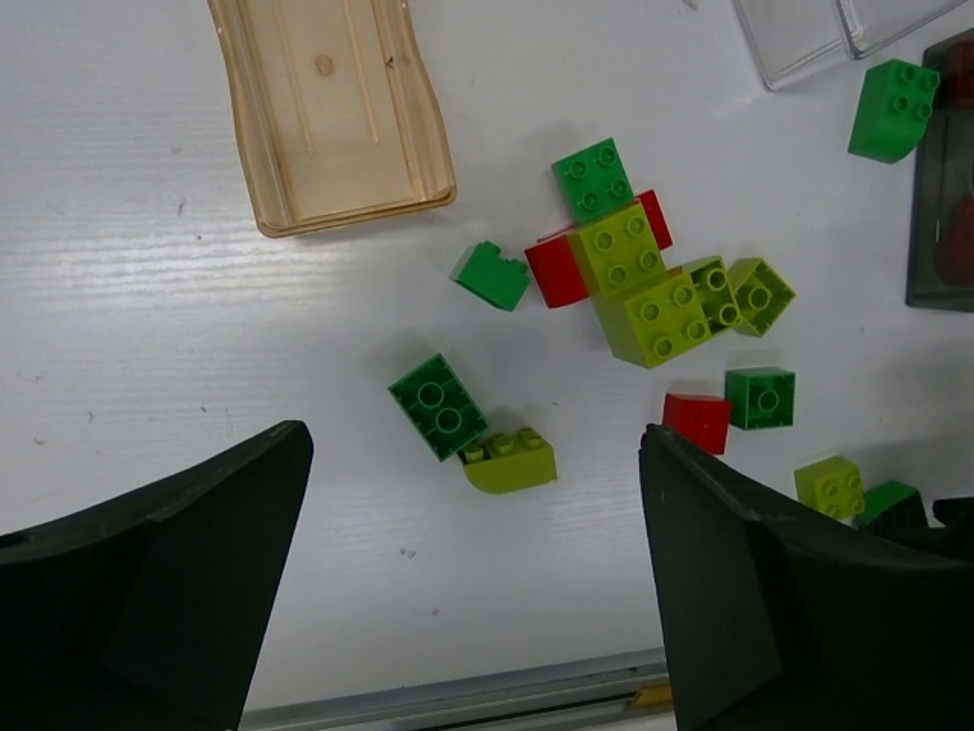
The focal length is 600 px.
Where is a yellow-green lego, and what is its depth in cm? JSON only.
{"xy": [502, 465], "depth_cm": 30.3}
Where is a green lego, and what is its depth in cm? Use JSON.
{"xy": [898, 95], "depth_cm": 32.6}
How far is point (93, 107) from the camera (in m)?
0.269
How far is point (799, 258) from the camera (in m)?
0.354
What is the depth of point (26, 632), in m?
0.063
